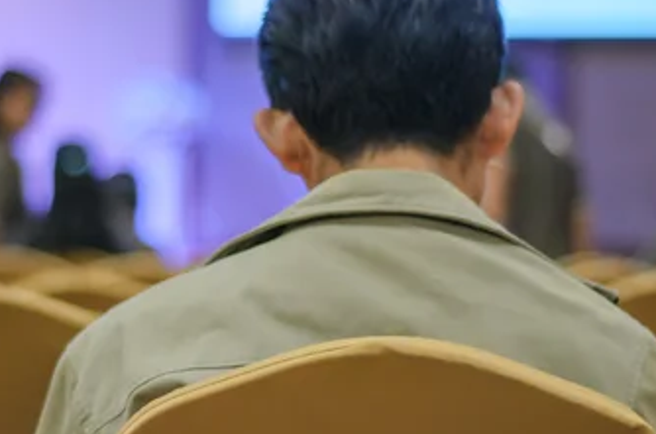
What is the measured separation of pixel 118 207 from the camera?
6.51m

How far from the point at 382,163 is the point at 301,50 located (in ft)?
0.47

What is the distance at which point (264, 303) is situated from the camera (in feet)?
3.66

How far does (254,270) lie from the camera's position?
44.9 inches

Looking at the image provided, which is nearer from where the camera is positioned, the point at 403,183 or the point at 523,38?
the point at 403,183

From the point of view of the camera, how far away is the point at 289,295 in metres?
1.12

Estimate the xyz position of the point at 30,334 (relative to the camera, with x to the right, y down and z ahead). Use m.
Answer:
(-0.35, 0.14, 1.60)

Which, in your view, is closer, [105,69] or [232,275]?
[232,275]

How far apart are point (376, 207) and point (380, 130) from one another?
0.17 metres

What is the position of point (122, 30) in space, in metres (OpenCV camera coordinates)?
(-1.19, -1.09, 8.06)

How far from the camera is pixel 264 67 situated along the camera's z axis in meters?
1.48

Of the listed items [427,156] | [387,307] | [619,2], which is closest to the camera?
[387,307]

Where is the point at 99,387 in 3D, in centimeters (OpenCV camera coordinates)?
(-18, 14, 111)

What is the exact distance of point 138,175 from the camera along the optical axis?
772 centimetres

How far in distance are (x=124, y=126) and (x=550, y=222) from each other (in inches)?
127

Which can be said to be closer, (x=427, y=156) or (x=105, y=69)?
(x=427, y=156)

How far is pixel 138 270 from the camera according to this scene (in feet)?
10.9

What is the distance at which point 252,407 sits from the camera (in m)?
0.83

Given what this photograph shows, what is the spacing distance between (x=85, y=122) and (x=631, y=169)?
3.38 m

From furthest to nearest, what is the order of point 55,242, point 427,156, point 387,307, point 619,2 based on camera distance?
point 619,2 > point 55,242 > point 427,156 > point 387,307

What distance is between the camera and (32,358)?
161 centimetres

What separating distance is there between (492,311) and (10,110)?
4.74 meters

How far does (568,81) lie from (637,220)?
99cm
